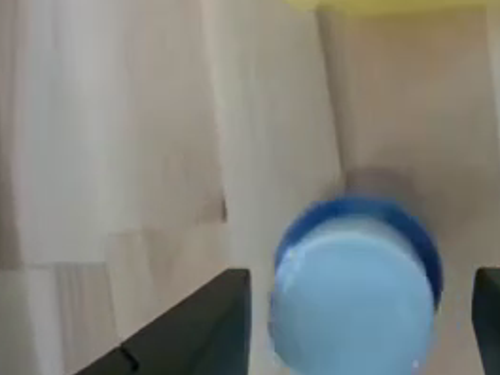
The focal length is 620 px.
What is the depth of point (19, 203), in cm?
20.9
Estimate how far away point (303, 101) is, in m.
0.194
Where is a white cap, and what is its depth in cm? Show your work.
Location: (353, 300)
Endpoints: (274, 294), (433, 317)
Size in the image = sqrt((433 - 274)**2 + (317 - 294)**2) = 161 px
Physical size ~ 2.5 cm
Distance from the camera = focal length * physical size / size in the image = 620 * 2.5 / 161 = 9.6 cm
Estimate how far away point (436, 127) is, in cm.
18.9
